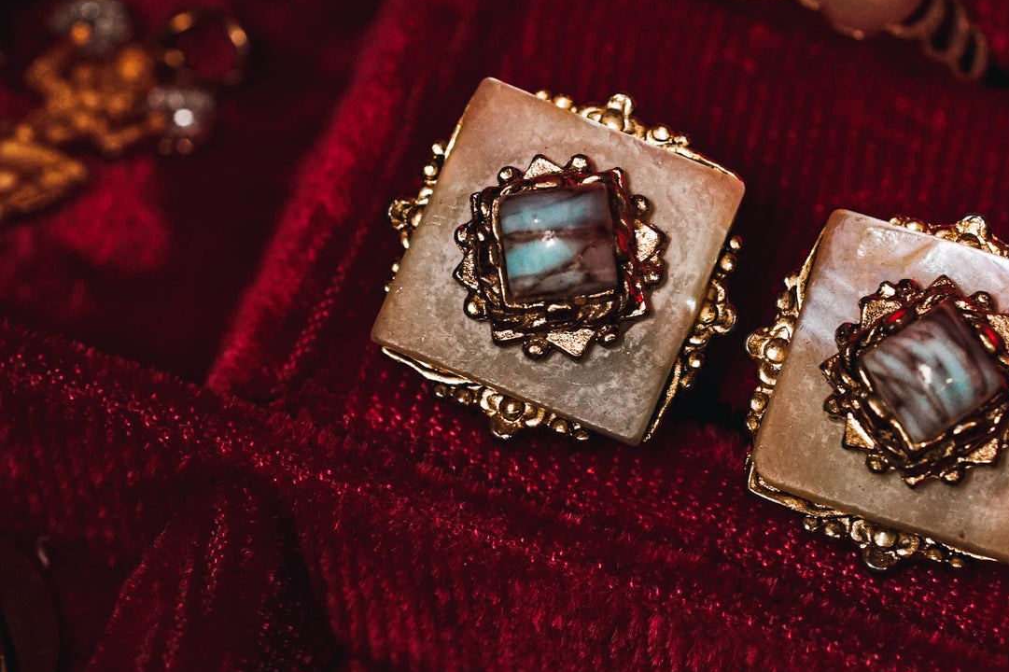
Judge whether the square mother-of-pearl earring at column 562, row 265 lies more than 80 mm away from the camera. (Y/N)

Y

Judge whether pixel column 236, row 404 lies more than 82 mm away from the camera. (Y/N)

Y

Judge whether the abalone center stone at column 933, row 373 lies more than 300 mm away from the camera. (Y/N)

N

Judge whether pixel column 412, row 621 lies more than 400 mm away from the camera. (Y/N)

N

Judge whether pixel column 723, row 21 lies more than 100 mm away from the camera. (Y/N)

Y

Judge whether pixel column 314, row 81 lies more than 180 mm away from the camera. (Y/N)

Y

How far is the square mother-of-pearl earring at column 562, row 265 away from the abalone center stone at column 933, row 373 in mm?

28 mm

What's the 3D distance pixel column 236, row 404 to pixel column 314, row 81 in mm?

50 mm

